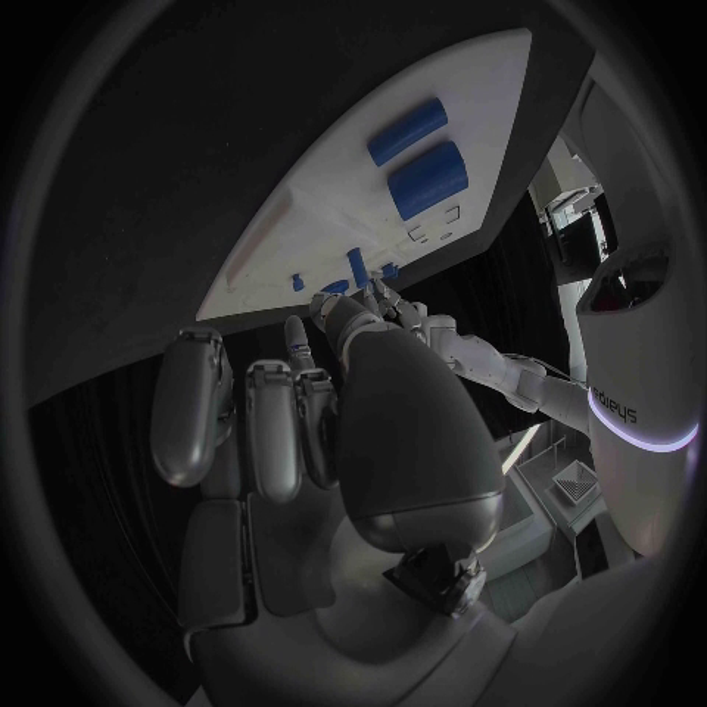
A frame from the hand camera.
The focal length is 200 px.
From the camera's viewpoint, is the point at (x=339, y=150) closer in than the point at (x=500, y=282)? True or false?
True.
Measured from the camera, is the point at (x=240, y=224) farther than the point at (x=452, y=295)? True or false?
False.
From this vantage point, how far off is the point at (x=358, y=223)?
About 7.5in.
does the point at (x=181, y=304) sit further than 3in away from the lens
True or false?
True.
